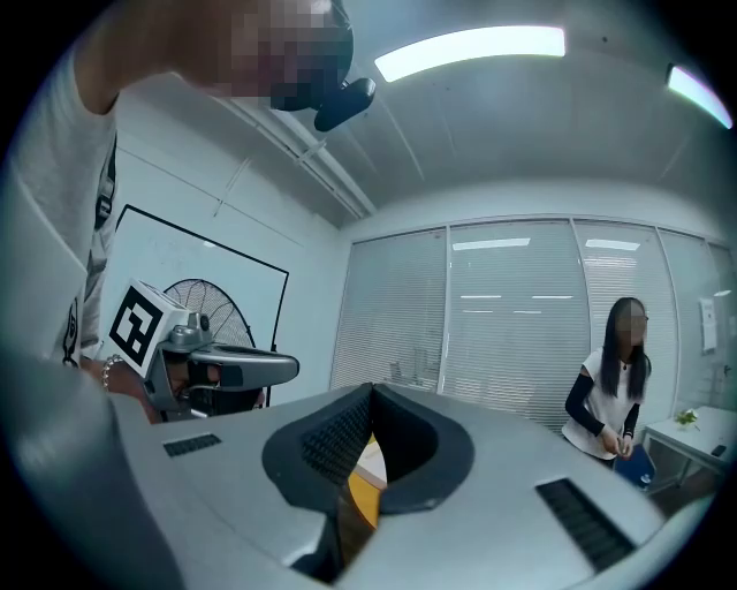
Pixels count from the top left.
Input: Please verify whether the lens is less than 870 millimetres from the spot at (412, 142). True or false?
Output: false
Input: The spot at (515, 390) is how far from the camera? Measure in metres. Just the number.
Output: 0.955
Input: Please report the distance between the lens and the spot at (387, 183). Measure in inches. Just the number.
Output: 80.2
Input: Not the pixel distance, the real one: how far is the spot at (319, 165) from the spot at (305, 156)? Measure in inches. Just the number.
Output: 7.5
